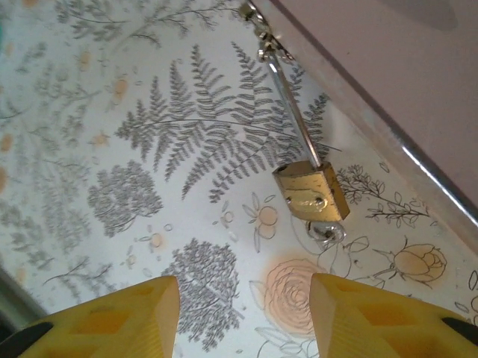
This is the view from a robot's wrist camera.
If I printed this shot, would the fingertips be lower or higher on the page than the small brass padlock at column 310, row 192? lower
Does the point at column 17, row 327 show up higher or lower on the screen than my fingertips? lower
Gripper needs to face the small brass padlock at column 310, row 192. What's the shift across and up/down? right 0.029 meters and up 0.014 meters
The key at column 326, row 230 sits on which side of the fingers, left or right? right
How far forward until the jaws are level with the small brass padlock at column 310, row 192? approximately 0.041 meters
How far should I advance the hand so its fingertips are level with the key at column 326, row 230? approximately 0.047 meters
